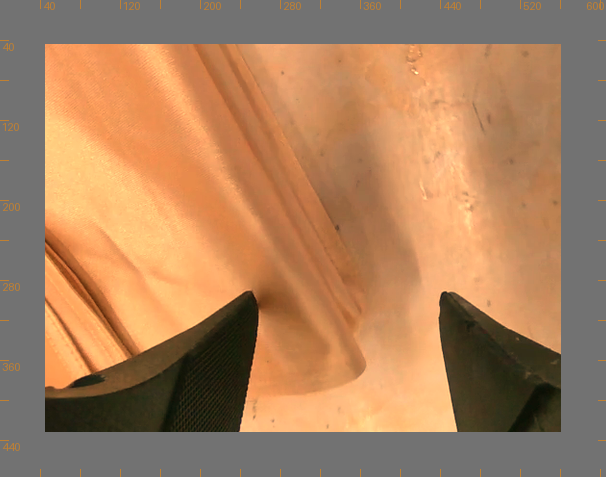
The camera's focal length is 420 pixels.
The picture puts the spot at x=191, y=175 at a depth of 14.8 centimetres.
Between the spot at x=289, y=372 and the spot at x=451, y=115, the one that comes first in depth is the spot at x=451, y=115.
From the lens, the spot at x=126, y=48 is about 14.0 centimetres away.
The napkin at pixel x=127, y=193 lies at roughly 15.8 centimetres from the camera.
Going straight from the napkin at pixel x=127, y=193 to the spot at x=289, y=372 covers 9.2 centimetres.
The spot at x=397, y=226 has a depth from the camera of 15.9 centimetres.
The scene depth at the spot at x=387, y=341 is 17.4 centimetres.
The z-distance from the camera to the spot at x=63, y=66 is 14.9 centimetres.
